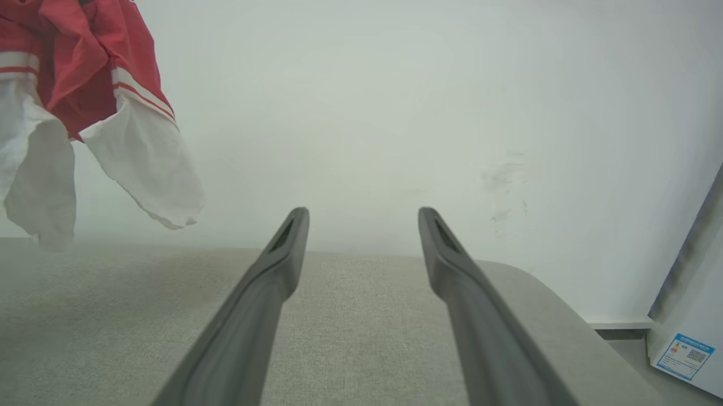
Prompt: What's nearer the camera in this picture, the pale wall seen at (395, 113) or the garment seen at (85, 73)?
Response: garment

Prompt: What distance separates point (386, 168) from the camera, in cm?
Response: 59.3

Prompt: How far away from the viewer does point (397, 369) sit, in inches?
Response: 10.4

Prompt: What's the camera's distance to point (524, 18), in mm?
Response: 504

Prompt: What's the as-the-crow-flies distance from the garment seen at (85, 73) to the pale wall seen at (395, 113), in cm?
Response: 46.1

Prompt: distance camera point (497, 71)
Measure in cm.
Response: 53.3

